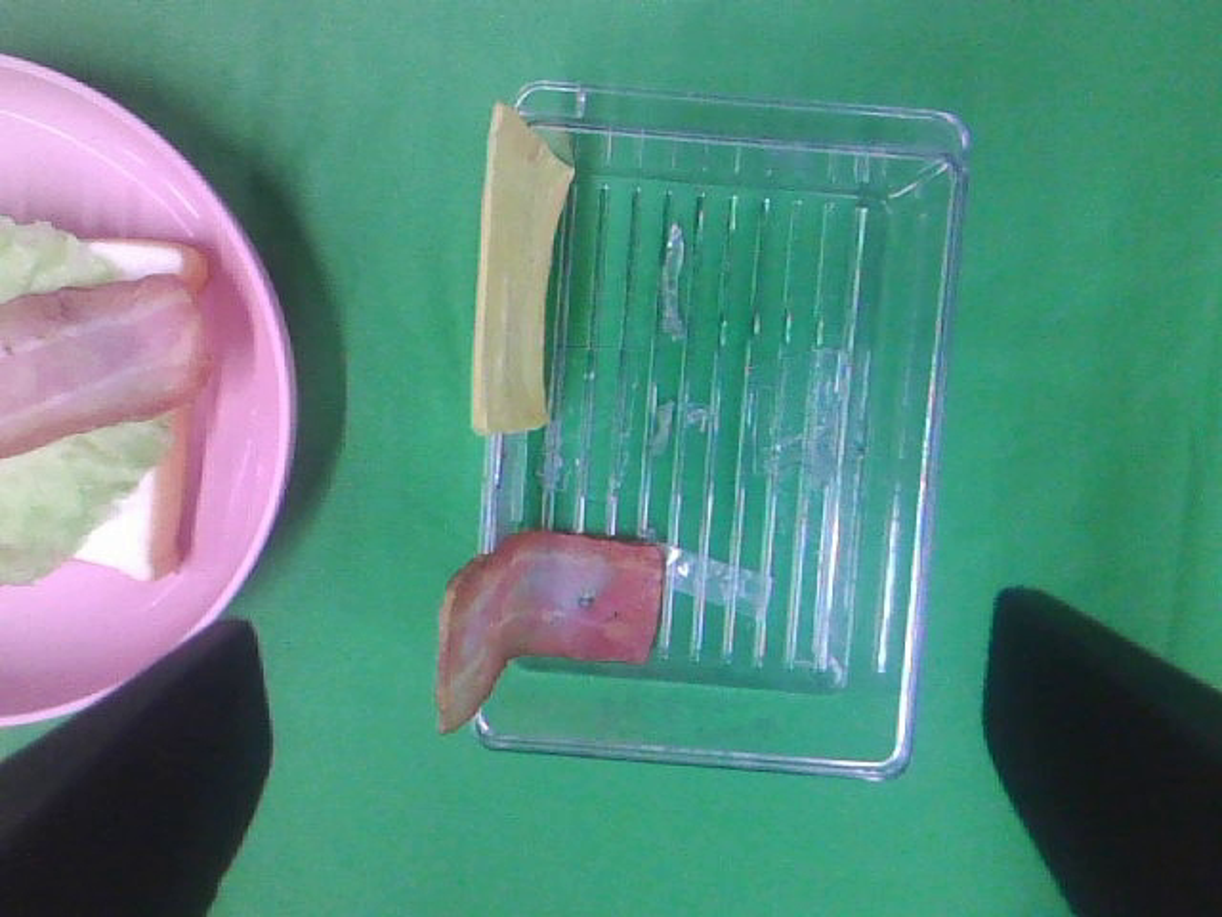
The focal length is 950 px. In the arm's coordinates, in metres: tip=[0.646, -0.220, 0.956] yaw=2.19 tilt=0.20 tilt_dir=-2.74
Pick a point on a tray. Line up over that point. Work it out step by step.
Tray: pixel (753, 295)
Where the gripper would land: (570, 409)
Error right in the picture ~ 0.062 m
Error up in the picture ~ 0.039 m
Picture right, in the arm's axes = (cos(yaw), sin(yaw)) = (cos(2.19), sin(2.19)) = (-0.580, 0.814)
Picture up, in the arm's axes = (-sin(yaw), cos(yaw)) = (-0.814, -0.580)
Move = error right * picture right + error up * picture up = 0.062 * (-0.580, 0.814) + 0.039 * (-0.814, -0.580) = (-0.068, 0.028) m
Target = tip + move = (0.646, -0.220) + (-0.068, 0.028) = (0.578, -0.192) m
Distance to move = sqrt((-0.068)**2 + 0.028**2) = 0.074 m
Lined up before moving (within 0.02 m)? 0.074 >= 0.02, so no
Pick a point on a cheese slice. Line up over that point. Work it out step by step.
Cheese slice: pixel (527, 180)
Where the gripper would land: (570, 409)
Error right in the picture ~ -0.014 m
Error up in the picture ~ 0.073 m
Picture right, in the arm's axes = (cos(yaw), sin(yaw)) = (cos(2.19), sin(2.19)) = (-0.580, 0.814)
Picture up, in the arm's axes = (-sin(yaw), cos(yaw)) = (-0.814, -0.580)
Move = error right * picture right + error up * picture up = -0.014 * (-0.580, 0.814) + 0.073 * (-0.814, -0.580) = (-0.051, -0.054) m
Target = tip + move = (0.646, -0.220) + (-0.051, -0.054) = (0.595, -0.274) m
Distance to move = sqrt((-0.051)**2 + (-0.054)**2) = 0.074 m
Lined up before moving (within 0.02 m)? 0.074 >= 0.02, so no
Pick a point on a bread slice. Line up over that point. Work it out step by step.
Bread slice: pixel (138, 543)
Where the gripper would land: (570, 409)
Error right in the picture ~ -0.139 m
Error up in the picture ~ -0.041 m
Picture right, in the arm's axes = (cos(yaw), sin(yaw)) = (cos(2.19), sin(2.19)) = (-0.580, 0.814)
Picture up, in the arm's axes = (-sin(yaw), cos(yaw)) = (-0.814, -0.580)
Move = error right * picture right + error up * picture up = -0.139 * (-0.580, 0.814) + (-0.041) * (-0.814, -0.580) = (0.114, -0.089) m
Target = tip + move = (0.646, -0.220) + (0.114, -0.089) = (0.760, -0.309) m
Distance to move = sqrt(0.114**2 + (-0.089)**2) = 0.145 m
Lined up before moving (within 0.02 m)? 0.145 >= 0.02, so no
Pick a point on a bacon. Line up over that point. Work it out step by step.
Bacon: pixel (104, 354)
Where the gripper would land: (570, 409)
Error right in the picture ~ -0.145 m
Error up in the picture ~ 0.019 m
Picture right, in the arm's axes = (cos(yaw), sin(yaw)) = (cos(2.19), sin(2.19)) = (-0.580, 0.814)
Picture up, in the arm's axes = (-sin(yaw), cos(yaw)) = (-0.814, -0.580)
Move = error right * picture right + error up * picture up = -0.145 * (-0.580, 0.814) + 0.019 * (-0.814, -0.580) = (0.069, -0.129) m
Target = tip + move = (0.646, -0.220) + (0.069, -0.129) = (0.715, -0.349) m
Distance to move = sqrt(0.069**2 + (-0.129)**2) = 0.146 m
Lined up before moving (within 0.02 m)? 0.146 >= 0.02, so no
